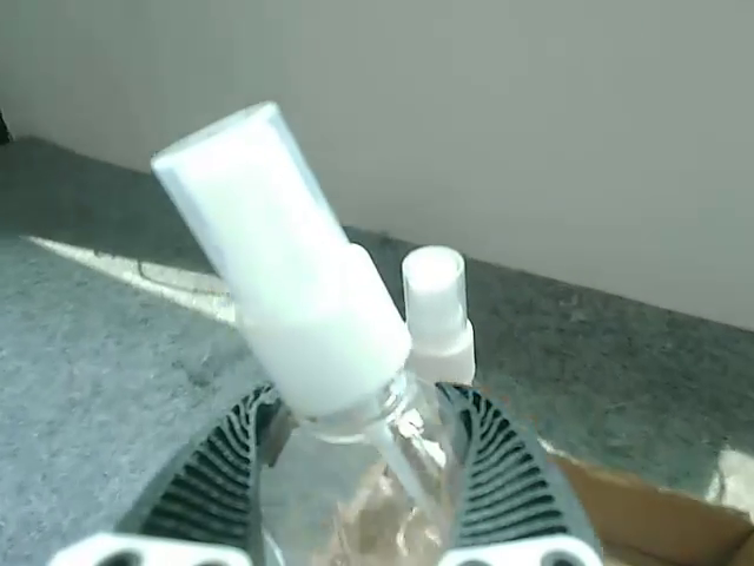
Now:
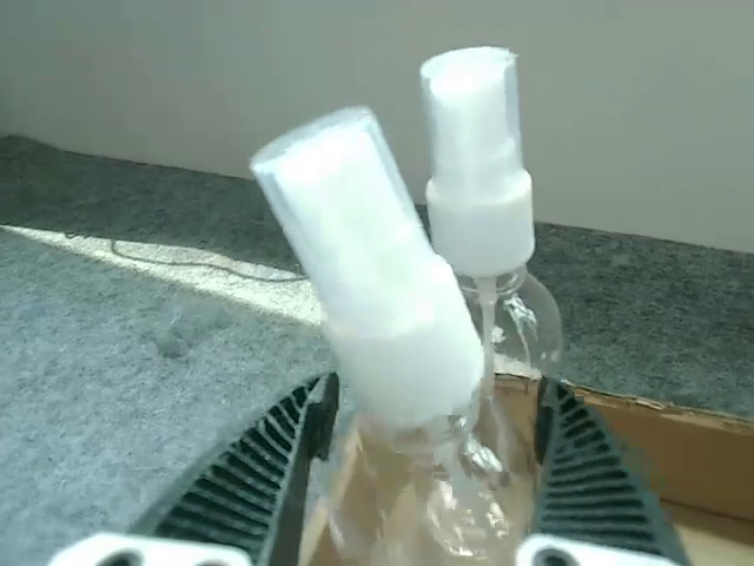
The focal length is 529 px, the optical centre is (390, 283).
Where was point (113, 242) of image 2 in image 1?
[140, 264]
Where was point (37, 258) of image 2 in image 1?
[71, 276]
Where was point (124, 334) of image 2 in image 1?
[157, 359]
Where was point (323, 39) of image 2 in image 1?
[335, 98]
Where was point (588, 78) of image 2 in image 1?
[562, 162]
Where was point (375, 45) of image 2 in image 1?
[381, 110]
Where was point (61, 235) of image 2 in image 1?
[91, 253]
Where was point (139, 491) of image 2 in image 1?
hidden
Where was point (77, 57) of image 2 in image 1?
[100, 78]
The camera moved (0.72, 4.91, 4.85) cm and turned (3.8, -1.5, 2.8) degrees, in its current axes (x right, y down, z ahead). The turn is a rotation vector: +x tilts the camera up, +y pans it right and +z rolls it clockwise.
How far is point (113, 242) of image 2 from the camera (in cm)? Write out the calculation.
Match in image 1: (140, 264)
Lens distortion: small
With the camera's turn undone = (140, 264) rotated by (-3.8, 1.5, -2.8) degrees = (157, 311)
Parallax in y = 311 - 242 = 69 px
Pixels from centre = 311 - 283 = 28 px
Depth = (focal length × move down - pixels from centre × move ahead) / parallax = (529 × 4.91 - 28 × 4.85) / 69 = (2597.39 - 135.8) / 69 = 2461.59 / 69 = 35.7 cm
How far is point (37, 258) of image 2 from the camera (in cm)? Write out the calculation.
Match in image 1: (71, 276)
Lens distortion: small
With the camera's turn undone = (71, 276) rotated by (-3.8, 1.5, -2.8) degrees = (90, 326)
Parallax in y = 326 - 258 = 68 px
Pixels from centre = 326 - 283 = 43 px
Depth = (focal length × move down - pixels from centre × move ahead) / parallax = (529 × 4.91 - 43 × 4.85) / 68 = (2597.39 - 208.55) / 68 = 2388.84 / 68 = 35.1 cm
